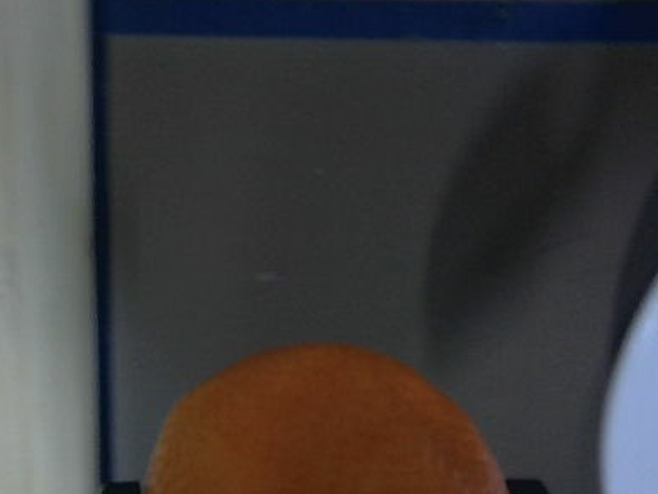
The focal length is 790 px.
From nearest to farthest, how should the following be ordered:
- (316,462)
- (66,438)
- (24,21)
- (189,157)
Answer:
(316,462)
(24,21)
(189,157)
(66,438)

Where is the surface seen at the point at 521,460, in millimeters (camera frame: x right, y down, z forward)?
(60, 68, 257)

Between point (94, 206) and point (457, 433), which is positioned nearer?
point (457, 433)

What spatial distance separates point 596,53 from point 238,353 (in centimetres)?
12.7

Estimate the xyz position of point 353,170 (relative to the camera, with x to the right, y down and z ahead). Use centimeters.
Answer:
(0.6, -2.0, 21.1)

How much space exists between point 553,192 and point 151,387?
128 mm

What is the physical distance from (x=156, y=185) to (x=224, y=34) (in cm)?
4.4

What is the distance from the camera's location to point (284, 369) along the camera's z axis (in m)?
0.141

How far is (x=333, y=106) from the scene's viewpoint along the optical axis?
20.3cm

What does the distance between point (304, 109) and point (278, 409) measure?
0.094 metres

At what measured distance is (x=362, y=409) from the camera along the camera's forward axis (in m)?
0.135

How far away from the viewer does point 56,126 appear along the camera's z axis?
0.646ft

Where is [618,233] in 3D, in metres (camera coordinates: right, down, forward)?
(0.079, -0.004, 0.225)

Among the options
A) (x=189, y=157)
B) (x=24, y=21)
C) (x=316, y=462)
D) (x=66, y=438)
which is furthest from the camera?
(x=66, y=438)

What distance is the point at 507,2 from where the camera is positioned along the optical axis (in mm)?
196

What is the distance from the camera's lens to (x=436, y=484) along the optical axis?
0.128m

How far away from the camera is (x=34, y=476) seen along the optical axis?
234 mm

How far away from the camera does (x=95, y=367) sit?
22.7 centimetres

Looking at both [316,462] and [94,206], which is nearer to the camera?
[316,462]

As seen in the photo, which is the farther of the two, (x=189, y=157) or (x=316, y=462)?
(x=189, y=157)

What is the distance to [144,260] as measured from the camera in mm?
216

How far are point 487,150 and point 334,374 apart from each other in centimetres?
9.5

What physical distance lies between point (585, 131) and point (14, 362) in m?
0.168
